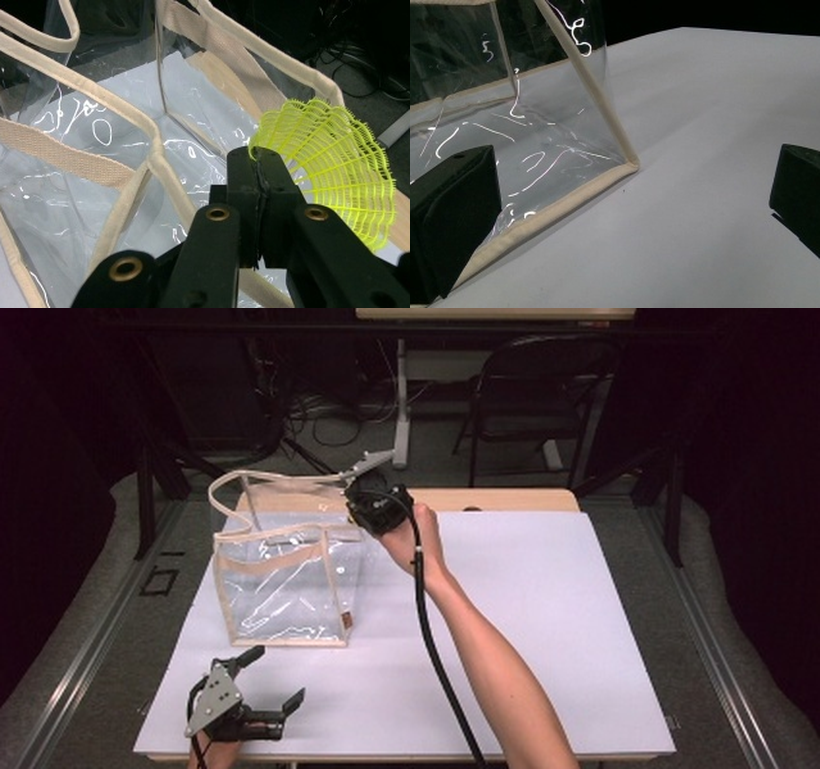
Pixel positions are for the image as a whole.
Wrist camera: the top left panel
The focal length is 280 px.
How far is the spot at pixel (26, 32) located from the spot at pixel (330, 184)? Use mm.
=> Approximately 215 mm.
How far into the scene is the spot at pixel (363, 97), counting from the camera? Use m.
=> Approximately 1.41 m.
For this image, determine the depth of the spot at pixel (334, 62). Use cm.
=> Approximately 156 cm.
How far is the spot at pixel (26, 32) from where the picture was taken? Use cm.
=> Approximately 19 cm.
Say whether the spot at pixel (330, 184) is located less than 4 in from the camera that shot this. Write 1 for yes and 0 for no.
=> 0
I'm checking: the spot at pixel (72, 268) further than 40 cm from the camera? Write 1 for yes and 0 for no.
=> 0
